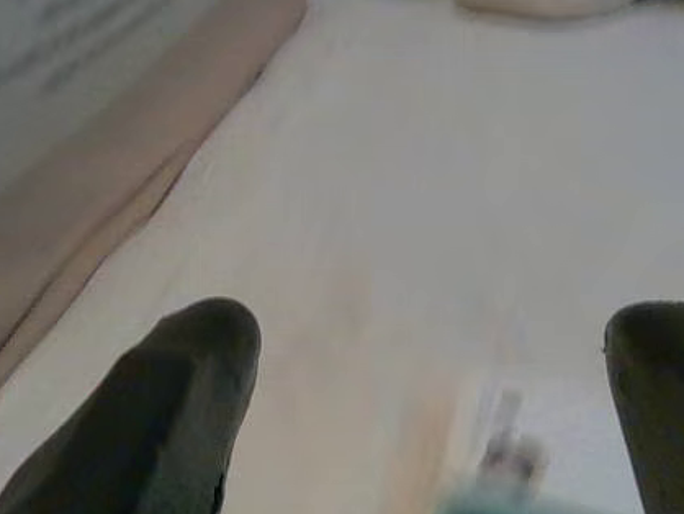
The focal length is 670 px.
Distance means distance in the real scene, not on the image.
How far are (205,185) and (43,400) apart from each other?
0.796ft

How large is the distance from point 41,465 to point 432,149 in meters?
0.548

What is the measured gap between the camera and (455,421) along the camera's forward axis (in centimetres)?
32.3

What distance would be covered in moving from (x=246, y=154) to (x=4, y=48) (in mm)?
206

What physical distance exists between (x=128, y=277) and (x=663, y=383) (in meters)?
0.429

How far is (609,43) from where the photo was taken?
783mm

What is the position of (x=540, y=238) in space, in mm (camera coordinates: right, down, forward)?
(138, -13, 458)

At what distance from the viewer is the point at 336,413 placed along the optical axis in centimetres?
33.7

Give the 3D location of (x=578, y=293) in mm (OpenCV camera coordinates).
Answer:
(145, 23, 402)

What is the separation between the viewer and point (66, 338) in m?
0.419

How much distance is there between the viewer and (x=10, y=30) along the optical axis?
481 millimetres

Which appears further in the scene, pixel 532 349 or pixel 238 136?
pixel 238 136

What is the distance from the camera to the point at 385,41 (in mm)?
851

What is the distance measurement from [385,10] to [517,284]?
2.153 ft

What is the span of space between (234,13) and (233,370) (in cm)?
82.6

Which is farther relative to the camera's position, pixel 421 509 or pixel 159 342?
pixel 421 509

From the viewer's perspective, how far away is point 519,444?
30.6 cm

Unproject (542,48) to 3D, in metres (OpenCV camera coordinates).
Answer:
(0.240, -0.249, 0.789)

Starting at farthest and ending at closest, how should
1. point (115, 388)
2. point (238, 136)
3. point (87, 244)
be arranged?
point (238, 136), point (87, 244), point (115, 388)

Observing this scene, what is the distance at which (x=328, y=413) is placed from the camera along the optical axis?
338 mm

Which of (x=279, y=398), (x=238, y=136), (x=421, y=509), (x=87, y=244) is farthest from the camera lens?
(x=238, y=136)

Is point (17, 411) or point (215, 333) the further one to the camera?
point (17, 411)

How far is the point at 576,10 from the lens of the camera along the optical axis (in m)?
0.870
